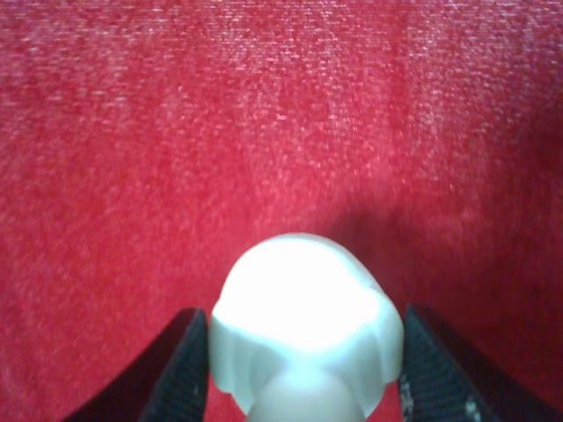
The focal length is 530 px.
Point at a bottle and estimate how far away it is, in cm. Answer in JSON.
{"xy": [305, 329], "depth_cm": 10.6}
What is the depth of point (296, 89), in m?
0.167
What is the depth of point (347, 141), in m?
0.172
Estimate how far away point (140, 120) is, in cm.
17.1
